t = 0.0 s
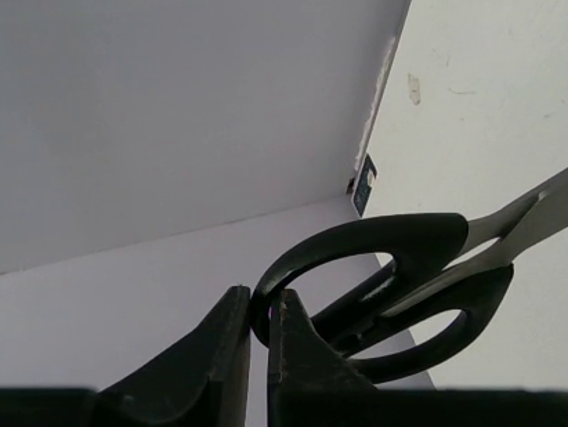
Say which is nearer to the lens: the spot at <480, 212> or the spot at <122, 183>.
Depth-wise, of the spot at <480, 212> and the spot at <122, 183>, the nearer is the spot at <480, 212>.
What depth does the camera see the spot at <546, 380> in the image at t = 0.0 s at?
Along the camera's viewing axis, the spot at <546, 380> in the image at t = 0.0 s is 44.1cm out.
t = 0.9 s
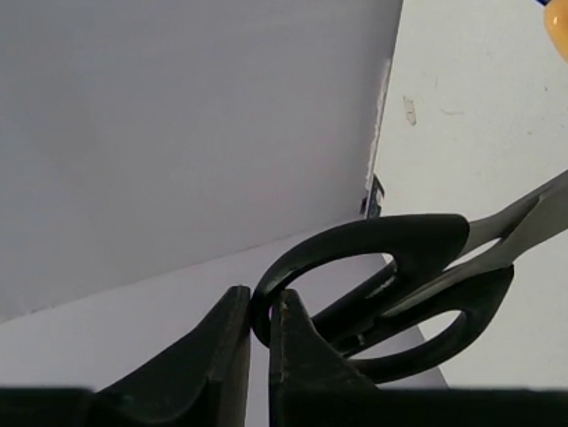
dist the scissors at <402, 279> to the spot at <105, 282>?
Straight-line distance, the scissors at <402, 279> to the spot at <105, 282>: 70.9cm.
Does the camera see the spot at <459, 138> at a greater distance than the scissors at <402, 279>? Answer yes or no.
Yes.
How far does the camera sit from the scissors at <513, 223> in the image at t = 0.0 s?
The camera depth at the scissors at <513, 223> in the image at t = 0.0 s is 13.2cm.
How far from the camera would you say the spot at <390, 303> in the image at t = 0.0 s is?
The spot at <390, 303> in the image at t = 0.0 s lies at roughly 14.4cm from the camera.
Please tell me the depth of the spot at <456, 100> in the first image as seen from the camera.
The depth of the spot at <456, 100> in the first image is 48.8cm.
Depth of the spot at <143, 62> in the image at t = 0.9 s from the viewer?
The spot at <143, 62> in the image at t = 0.9 s lies at roughly 52.3cm from the camera.
